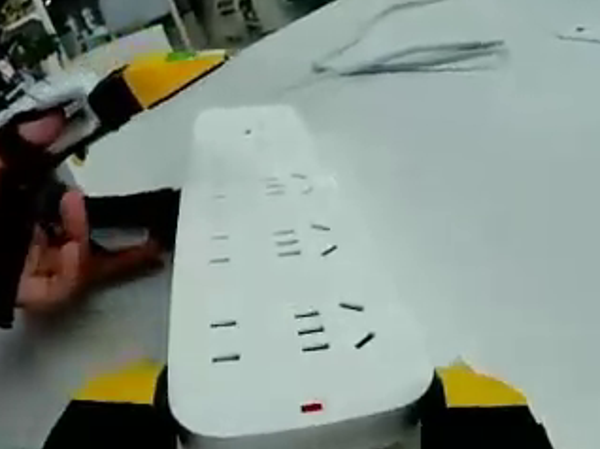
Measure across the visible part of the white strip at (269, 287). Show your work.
Real span ~ 6.7 cm
Edges: (173, 293), (391, 280)
Apparent span = sqrt((391 - 173)**2 + (293 - 280)**2) = 218 px
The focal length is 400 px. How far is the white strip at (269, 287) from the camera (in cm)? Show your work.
Distance = focal length * real span / apparent span = 400 * 6.7 / 218 = 12.3 cm
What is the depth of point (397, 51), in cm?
38.8
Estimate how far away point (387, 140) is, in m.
0.26
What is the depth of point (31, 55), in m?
2.38
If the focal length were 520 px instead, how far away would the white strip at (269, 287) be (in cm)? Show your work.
Distance = focal length * real span / apparent span = 520 * 6.7 / 218 = 16.0 cm
